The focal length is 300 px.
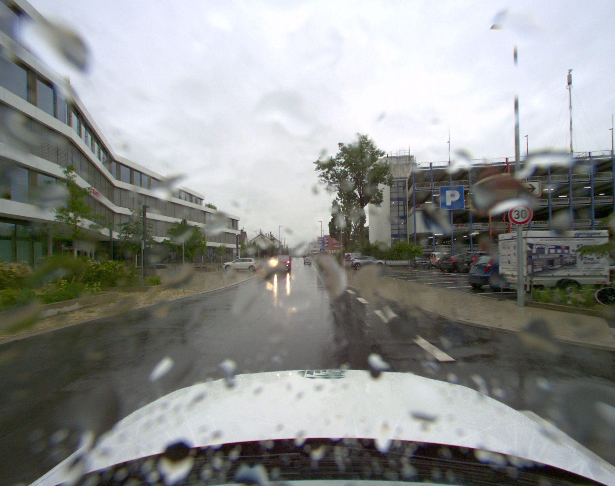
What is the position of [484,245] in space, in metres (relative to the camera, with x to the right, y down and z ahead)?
(5.27, 0.07, 8.67)

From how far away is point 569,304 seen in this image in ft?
23.9

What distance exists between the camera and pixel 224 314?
8230 mm

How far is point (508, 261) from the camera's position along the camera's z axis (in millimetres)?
9975

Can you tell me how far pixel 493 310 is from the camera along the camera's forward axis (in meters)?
7.78

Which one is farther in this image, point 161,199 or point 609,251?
point 161,199

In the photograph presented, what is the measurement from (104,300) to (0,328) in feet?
11.7

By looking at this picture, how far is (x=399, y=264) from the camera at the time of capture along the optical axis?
131 feet

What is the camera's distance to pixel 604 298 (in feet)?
24.2

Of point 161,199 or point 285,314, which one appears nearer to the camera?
point 285,314

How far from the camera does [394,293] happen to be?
40.8 feet

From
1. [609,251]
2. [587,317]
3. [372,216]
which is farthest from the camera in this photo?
[372,216]

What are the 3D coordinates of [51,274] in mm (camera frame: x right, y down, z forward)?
(-12770, 1562, 15270)

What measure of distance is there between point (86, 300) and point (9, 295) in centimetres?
178

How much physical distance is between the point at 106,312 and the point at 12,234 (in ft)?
136

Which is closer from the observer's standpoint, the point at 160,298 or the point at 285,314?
the point at 285,314

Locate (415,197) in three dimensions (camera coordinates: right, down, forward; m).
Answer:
(15.99, -6.58, 43.48)

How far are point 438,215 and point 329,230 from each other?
1859 cm

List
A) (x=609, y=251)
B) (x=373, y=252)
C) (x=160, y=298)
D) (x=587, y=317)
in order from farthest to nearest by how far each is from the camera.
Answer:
(x=373, y=252) > (x=160, y=298) > (x=609, y=251) > (x=587, y=317)

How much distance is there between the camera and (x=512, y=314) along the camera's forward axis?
723 centimetres

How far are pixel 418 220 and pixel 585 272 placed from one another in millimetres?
35582

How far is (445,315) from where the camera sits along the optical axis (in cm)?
773

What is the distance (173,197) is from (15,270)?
57011mm
